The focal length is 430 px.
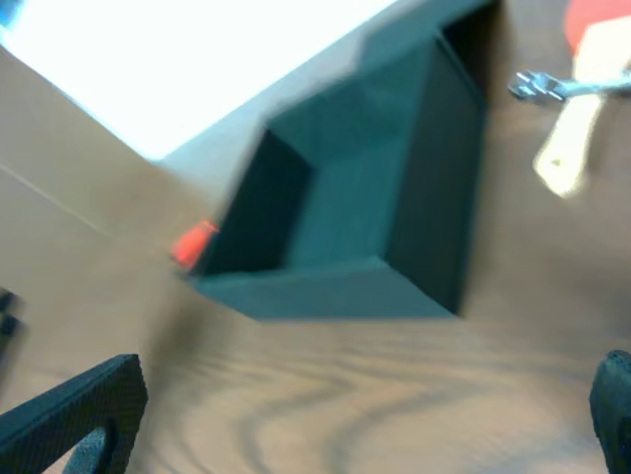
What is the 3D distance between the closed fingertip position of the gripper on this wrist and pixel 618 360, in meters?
0.057

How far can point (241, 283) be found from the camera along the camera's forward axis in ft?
0.934

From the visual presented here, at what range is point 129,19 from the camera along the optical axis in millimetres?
755

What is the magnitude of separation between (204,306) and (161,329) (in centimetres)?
8.6

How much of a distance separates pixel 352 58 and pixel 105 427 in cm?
56.6

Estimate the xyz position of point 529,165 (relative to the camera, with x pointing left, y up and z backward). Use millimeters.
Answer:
(-143, 48, -274)

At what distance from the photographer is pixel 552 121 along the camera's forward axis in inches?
11.00

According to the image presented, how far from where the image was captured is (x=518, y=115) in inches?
12.01

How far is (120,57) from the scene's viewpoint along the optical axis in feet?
2.727

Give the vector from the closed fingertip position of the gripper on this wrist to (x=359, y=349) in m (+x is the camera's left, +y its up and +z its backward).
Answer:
(-0.025, -0.044, -0.200)

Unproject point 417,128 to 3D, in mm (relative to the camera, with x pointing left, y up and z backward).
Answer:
(-62, 65, -252)

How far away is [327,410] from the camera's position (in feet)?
0.938

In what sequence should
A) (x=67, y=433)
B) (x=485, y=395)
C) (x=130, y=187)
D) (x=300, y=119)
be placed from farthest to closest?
(x=130, y=187) → (x=300, y=119) → (x=485, y=395) → (x=67, y=433)

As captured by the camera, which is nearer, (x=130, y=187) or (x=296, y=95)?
(x=296, y=95)

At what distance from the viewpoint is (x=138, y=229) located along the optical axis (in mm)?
839

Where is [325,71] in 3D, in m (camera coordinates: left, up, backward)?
(-0.015, 0.237, -0.611)

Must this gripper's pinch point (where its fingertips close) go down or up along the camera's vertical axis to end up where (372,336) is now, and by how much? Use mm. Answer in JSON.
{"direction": "down", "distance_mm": 34}

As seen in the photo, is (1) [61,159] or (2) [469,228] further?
(1) [61,159]

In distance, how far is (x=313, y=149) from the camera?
1.412 feet

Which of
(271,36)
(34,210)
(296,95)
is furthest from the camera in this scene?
(34,210)

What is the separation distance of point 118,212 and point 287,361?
2.658 feet

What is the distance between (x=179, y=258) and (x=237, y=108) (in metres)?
0.358

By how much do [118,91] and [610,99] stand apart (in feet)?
2.984

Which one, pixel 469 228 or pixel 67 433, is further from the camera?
pixel 469 228

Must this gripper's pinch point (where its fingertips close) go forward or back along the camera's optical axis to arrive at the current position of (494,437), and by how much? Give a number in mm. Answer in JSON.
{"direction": "forward", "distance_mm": 109}

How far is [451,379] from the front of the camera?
0.771ft

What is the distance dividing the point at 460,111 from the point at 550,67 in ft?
0.278
